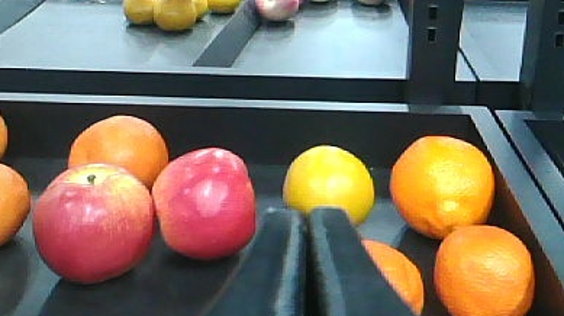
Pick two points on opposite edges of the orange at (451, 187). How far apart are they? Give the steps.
Actual span ≈ 9.3 cm
Edges: (390, 187), (493, 187)
Span in pixels = 493 - 390 = 103 px
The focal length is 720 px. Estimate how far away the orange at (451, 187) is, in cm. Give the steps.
Depth = focal length × actual span / span in pixels = 720 × 9.3 / 103 = 65.0 cm
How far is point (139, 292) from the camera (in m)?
0.587
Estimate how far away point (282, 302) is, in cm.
8.7
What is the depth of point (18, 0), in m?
1.381
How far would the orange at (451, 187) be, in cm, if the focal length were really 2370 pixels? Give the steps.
Depth = focal length × actual span / span in pixels = 2370 × 9.3 / 103 = 214.0 cm
